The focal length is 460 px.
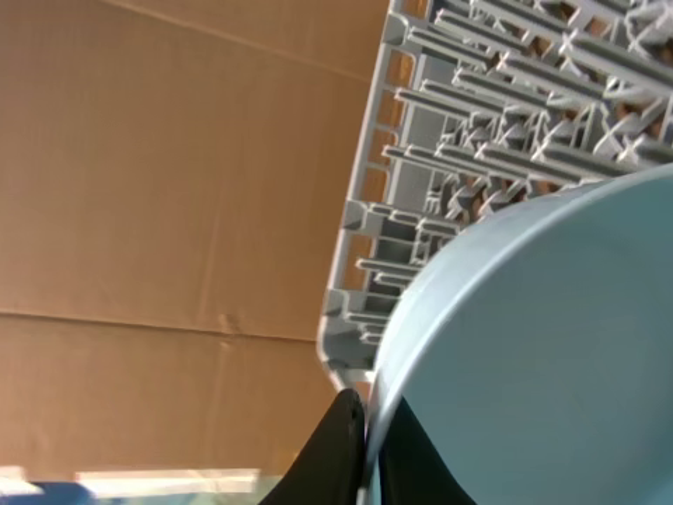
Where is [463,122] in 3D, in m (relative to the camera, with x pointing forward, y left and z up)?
(0.439, -0.125, 0.127)

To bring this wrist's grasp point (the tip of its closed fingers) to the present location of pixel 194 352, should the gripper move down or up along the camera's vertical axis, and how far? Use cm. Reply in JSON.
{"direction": "down", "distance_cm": 10.2}

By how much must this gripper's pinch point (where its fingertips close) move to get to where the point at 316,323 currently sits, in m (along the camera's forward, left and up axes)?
(0.578, 0.035, -0.070)

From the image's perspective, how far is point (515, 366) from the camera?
12.8cm

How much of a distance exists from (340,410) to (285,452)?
2.210 feet

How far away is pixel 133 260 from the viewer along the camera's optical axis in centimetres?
59.4

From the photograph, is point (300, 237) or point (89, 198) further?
point (300, 237)

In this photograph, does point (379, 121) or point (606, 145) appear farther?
point (379, 121)

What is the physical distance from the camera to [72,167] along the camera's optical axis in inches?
22.00

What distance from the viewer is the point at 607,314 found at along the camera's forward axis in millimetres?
127

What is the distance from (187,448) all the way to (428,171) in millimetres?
504

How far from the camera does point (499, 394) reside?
12.9cm

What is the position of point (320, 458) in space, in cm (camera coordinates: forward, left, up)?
(6.5, 0.2, -2.9)

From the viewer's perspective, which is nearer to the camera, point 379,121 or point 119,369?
point 379,121

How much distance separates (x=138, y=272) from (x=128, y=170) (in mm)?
128

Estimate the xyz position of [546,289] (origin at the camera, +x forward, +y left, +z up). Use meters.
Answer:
(0.120, -0.057, -0.010)

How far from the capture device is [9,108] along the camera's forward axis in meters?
0.53

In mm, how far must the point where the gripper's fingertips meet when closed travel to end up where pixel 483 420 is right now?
53

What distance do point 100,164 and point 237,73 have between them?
0.661ft

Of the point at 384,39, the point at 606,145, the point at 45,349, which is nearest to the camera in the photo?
the point at 606,145

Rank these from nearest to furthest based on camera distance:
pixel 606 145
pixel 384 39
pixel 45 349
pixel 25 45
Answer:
pixel 606 145, pixel 384 39, pixel 25 45, pixel 45 349

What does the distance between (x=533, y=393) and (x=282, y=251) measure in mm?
531

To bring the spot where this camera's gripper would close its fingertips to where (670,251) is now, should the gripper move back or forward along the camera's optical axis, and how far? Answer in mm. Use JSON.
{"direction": "forward", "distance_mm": 20}

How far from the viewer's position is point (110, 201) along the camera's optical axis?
22.66 inches

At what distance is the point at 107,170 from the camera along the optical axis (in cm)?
56.9

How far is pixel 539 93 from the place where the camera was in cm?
32.7

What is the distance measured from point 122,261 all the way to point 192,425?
0.809ft
